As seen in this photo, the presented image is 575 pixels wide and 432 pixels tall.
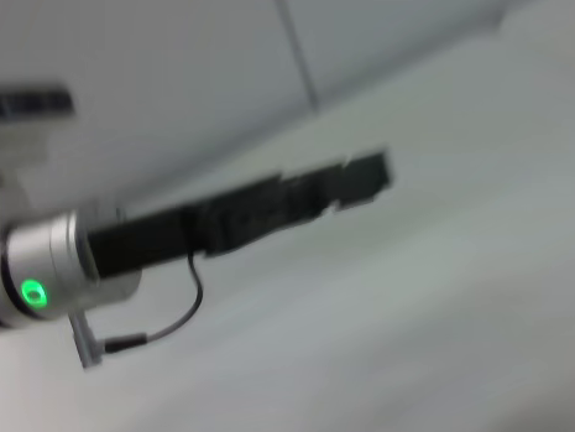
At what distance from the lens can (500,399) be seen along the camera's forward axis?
0.439m

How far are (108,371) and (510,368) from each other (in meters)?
0.305

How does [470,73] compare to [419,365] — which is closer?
[419,365]

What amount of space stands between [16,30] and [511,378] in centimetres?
47.5

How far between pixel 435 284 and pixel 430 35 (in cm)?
34.4

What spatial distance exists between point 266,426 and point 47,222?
0.684 ft

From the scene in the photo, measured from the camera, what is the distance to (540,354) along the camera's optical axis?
1.480 ft

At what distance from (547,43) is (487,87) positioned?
0.252 ft

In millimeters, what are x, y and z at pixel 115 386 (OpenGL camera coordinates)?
(-128, -128, -571)

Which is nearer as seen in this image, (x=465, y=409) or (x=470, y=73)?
(x=465, y=409)

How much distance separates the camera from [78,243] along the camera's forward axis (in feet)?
1.166

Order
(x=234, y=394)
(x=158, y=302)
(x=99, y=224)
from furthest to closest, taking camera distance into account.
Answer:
(x=158, y=302) → (x=234, y=394) → (x=99, y=224)

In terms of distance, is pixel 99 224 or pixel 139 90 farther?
pixel 139 90

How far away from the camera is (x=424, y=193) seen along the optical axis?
1.988ft

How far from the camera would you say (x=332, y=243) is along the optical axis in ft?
1.976

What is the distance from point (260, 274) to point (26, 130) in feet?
0.881

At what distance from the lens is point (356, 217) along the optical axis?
2.018 ft

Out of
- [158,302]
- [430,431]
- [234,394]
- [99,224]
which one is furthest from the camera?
[158,302]

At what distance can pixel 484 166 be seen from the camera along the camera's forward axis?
0.604 meters

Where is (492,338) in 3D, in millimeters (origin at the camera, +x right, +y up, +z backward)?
(129, -77, -473)

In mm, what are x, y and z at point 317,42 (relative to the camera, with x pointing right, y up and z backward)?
(29, 172, -735)

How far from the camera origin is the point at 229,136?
0.762 m

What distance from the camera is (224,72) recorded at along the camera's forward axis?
0.720m
